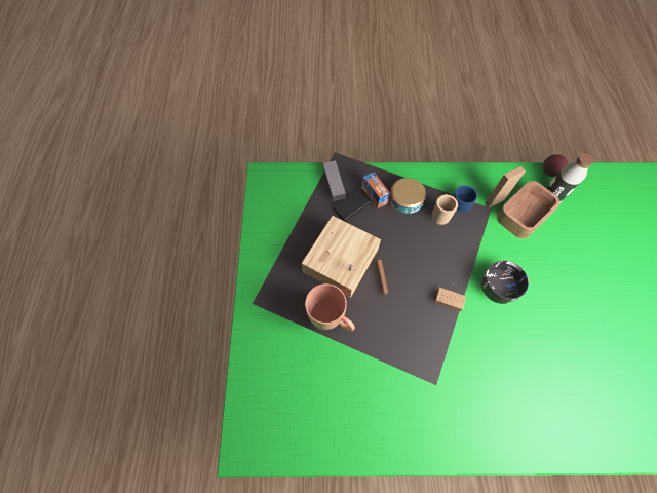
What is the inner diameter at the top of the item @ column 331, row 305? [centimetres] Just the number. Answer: 8
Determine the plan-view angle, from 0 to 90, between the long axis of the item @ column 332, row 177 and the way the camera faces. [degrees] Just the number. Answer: 14
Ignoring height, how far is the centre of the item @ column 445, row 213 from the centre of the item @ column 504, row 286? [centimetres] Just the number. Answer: 21
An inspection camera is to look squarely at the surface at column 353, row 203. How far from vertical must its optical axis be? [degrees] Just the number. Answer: 1
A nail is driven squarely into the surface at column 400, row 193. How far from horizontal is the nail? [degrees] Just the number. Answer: 89
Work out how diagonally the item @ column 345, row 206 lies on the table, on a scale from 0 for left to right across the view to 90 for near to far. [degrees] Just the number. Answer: 39
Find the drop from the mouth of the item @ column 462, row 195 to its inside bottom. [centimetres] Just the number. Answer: 3
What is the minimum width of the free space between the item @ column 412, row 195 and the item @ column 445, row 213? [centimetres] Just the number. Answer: 3
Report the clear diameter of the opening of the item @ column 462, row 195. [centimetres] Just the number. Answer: 5
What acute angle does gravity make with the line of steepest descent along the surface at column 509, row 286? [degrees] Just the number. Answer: 90
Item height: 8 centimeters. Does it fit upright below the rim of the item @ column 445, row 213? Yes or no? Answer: no
